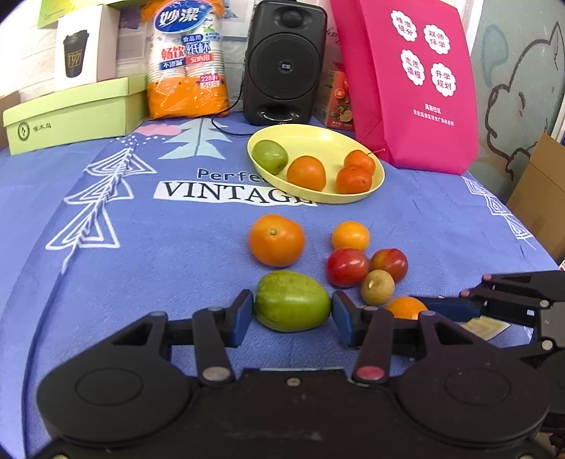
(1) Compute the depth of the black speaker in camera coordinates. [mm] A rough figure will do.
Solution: around 328 millimetres
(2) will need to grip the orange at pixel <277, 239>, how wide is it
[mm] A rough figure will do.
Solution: around 42 millimetres
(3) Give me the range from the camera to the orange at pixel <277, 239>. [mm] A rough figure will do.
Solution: around 185 millimetres
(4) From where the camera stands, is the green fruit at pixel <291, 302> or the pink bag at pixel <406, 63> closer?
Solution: the green fruit
